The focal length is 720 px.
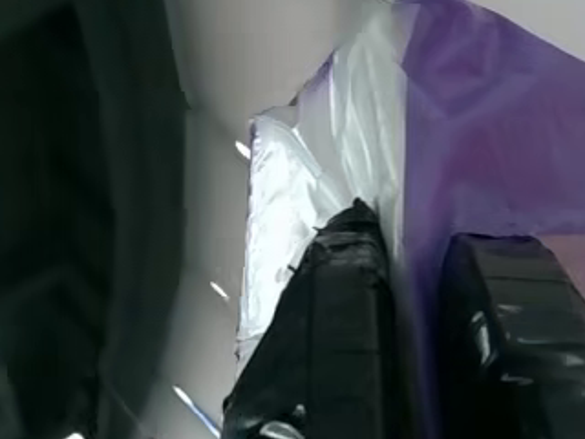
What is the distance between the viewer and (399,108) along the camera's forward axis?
0.321ft

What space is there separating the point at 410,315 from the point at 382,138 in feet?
0.095

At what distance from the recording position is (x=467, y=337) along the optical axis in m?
0.069

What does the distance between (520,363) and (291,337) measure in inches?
0.83

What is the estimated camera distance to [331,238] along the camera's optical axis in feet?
0.282

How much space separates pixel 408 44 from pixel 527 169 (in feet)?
0.082

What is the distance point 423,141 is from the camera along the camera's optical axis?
0.093 m

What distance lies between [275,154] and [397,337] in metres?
0.061

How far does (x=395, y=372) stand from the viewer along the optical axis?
0.076 m

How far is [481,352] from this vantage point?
6.6 centimetres

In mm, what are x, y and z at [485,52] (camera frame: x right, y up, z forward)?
(30, 26, 108)

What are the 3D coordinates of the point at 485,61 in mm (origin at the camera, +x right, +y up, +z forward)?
(29, 24, 108)

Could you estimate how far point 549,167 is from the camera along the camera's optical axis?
10.5 centimetres

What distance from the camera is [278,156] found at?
132 mm

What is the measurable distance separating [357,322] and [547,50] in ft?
0.227

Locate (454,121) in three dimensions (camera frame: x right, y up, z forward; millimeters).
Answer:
(22, 13, 98)

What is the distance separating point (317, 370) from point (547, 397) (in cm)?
2.0

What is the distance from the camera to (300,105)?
0.435 ft
